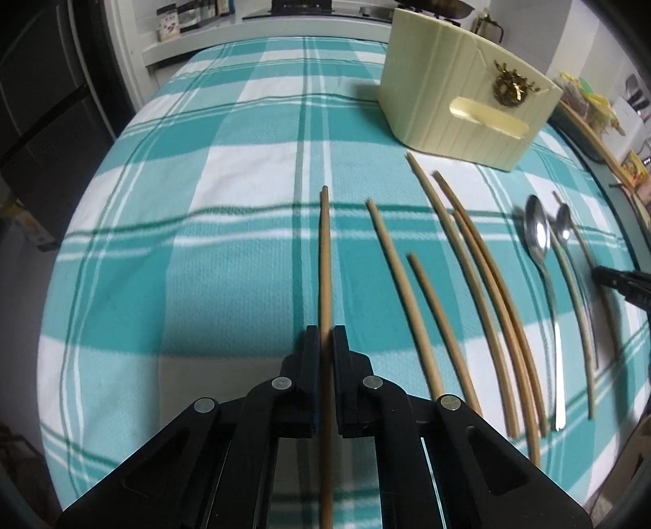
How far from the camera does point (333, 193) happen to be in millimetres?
169

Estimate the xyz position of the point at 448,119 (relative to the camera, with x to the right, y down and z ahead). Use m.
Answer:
(0.105, -0.126, 0.164)

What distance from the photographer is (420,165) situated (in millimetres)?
193

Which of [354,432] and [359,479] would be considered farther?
[359,479]

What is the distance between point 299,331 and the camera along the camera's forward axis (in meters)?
0.127

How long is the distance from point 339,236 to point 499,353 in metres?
0.127

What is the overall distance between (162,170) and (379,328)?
0.701 feet

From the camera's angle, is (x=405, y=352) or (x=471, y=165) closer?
(x=405, y=352)

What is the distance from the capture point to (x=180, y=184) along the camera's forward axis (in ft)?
0.551

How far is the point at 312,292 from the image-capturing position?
136 millimetres

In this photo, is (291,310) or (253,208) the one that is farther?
(253,208)

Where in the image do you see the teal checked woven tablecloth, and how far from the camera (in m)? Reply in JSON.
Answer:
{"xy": [204, 252], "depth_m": 0.140}

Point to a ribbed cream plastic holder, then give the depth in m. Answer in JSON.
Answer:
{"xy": [460, 98], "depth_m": 0.143}

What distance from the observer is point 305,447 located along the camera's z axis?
0.100m

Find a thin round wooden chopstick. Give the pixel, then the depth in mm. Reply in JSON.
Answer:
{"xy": [324, 261], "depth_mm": 145}

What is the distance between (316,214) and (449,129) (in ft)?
0.468

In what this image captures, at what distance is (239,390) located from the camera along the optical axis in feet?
0.364

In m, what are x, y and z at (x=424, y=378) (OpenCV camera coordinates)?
(0.054, 0.059, 0.118)

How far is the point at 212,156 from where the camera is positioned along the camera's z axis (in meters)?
0.182

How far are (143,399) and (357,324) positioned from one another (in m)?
0.130
